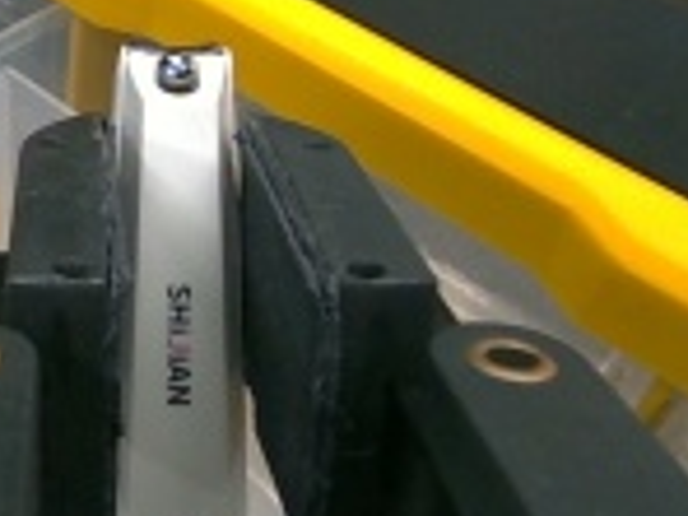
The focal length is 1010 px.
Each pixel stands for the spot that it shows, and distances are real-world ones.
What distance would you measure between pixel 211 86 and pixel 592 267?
7.9cm

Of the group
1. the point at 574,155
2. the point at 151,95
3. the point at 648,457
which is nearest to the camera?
the point at 648,457

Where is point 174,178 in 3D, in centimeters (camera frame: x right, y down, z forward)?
(-1.4, -0.7, 8.5)

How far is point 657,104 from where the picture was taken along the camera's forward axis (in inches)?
6.64

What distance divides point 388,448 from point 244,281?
0.062 ft

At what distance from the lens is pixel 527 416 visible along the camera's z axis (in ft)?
0.22

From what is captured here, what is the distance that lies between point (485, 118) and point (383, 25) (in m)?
0.02

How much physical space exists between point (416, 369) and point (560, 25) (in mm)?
119

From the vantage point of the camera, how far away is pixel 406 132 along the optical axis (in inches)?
6.31

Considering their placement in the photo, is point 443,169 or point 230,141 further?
point 443,169

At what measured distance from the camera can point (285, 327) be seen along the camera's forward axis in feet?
0.26

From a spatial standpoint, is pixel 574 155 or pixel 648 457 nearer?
pixel 648 457

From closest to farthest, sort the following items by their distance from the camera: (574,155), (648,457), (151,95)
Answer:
1. (648,457)
2. (151,95)
3. (574,155)

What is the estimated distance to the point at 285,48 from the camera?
165 millimetres

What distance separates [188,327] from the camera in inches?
3.19

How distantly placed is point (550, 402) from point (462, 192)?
93mm

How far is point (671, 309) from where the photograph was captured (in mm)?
148

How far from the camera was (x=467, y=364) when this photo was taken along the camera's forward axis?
7.1 centimetres

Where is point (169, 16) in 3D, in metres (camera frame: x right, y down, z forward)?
(-0.030, -0.042, 0.173)

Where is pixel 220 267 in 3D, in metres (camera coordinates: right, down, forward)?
(-0.010, 0.001, 0.083)

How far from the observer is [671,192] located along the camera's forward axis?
0.15 m

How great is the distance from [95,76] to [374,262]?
13.7 centimetres
